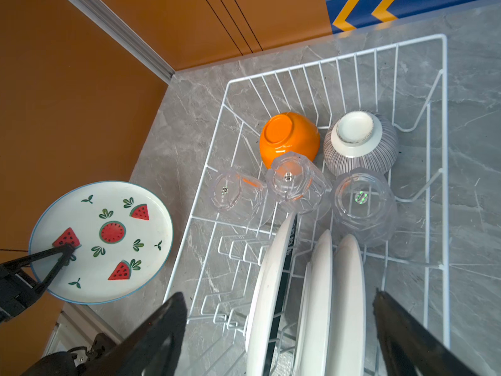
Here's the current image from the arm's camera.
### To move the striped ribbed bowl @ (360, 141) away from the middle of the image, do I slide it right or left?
right

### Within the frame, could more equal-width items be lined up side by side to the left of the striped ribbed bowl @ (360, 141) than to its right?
yes

